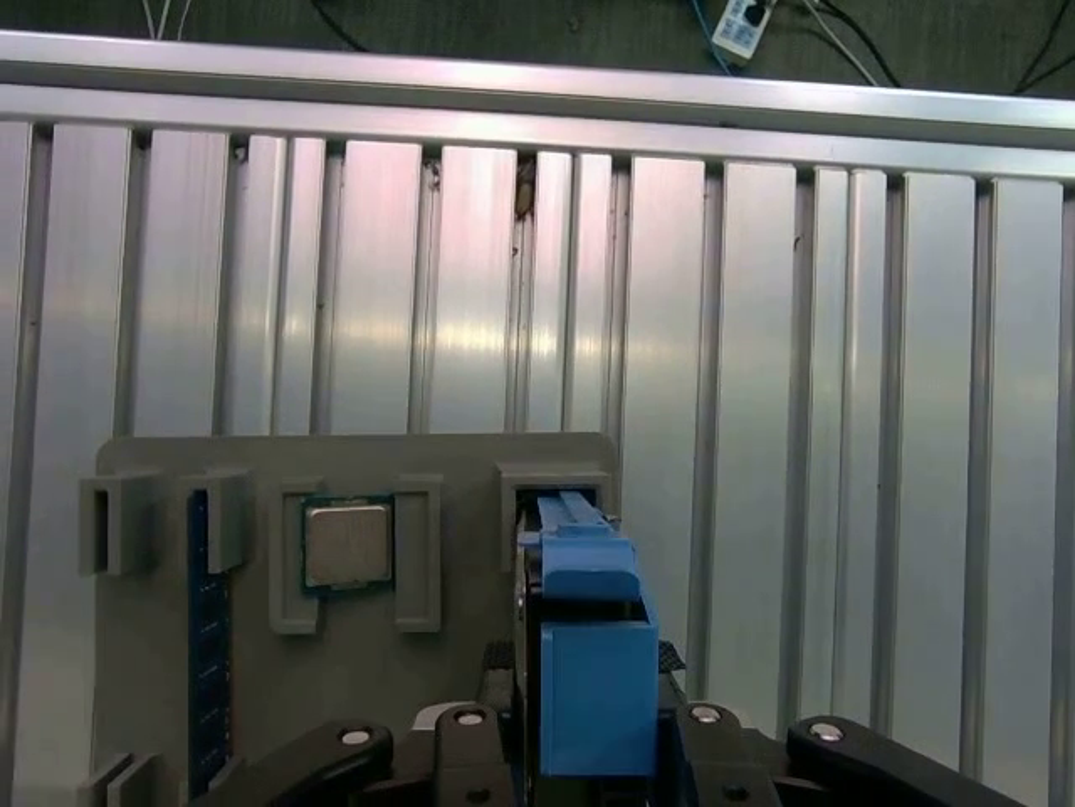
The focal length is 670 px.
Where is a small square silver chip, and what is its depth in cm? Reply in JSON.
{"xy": [348, 533], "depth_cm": 25.5}
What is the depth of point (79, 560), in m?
0.238
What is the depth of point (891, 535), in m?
0.283
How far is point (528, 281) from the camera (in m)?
0.283
